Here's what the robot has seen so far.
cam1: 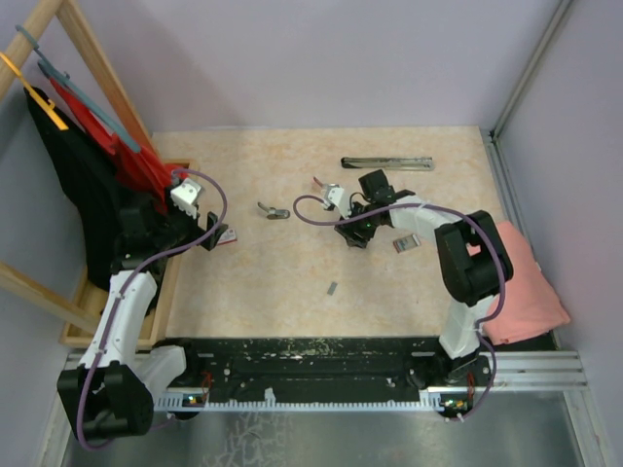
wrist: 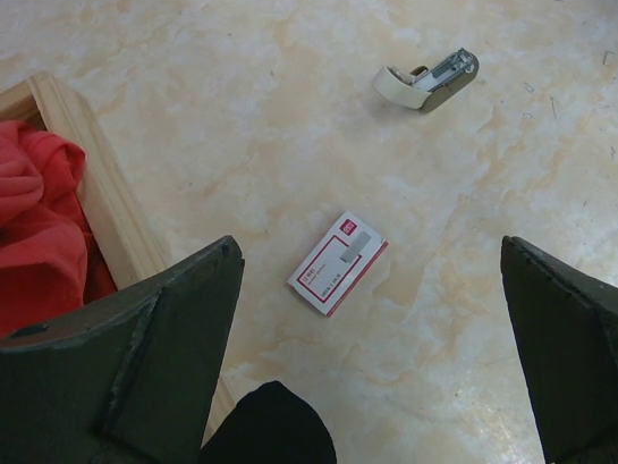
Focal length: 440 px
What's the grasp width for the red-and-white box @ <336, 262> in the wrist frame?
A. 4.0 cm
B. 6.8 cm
A
